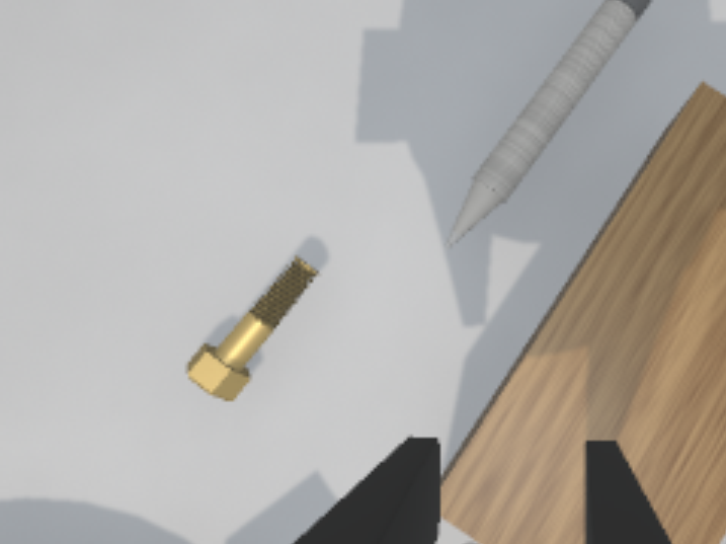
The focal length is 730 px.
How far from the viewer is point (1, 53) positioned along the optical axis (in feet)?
0.723

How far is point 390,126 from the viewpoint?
0.200 meters

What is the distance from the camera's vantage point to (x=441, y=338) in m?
0.191

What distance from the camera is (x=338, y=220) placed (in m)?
0.200

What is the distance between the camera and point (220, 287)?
0.203 m

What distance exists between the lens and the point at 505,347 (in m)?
0.188

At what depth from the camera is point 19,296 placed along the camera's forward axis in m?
0.211

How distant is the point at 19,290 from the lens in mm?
211
